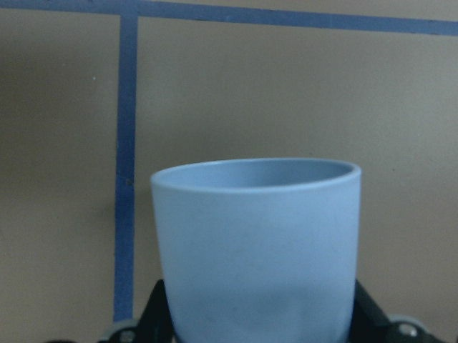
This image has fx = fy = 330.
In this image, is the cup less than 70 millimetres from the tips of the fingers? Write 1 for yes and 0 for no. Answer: 1
